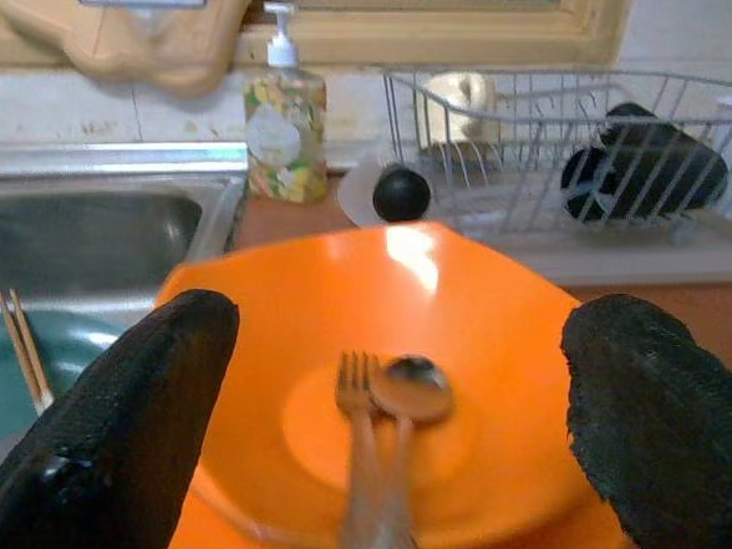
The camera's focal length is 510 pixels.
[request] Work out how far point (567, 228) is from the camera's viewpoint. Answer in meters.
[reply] about 0.425 meters
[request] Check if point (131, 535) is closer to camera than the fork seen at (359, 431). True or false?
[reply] true
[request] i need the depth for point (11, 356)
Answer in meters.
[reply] about 0.431 meters
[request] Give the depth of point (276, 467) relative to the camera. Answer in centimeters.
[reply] about 21.4 centimeters
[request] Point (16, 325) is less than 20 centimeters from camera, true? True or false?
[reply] false
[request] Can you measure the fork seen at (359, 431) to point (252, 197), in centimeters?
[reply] about 36.4 centimeters
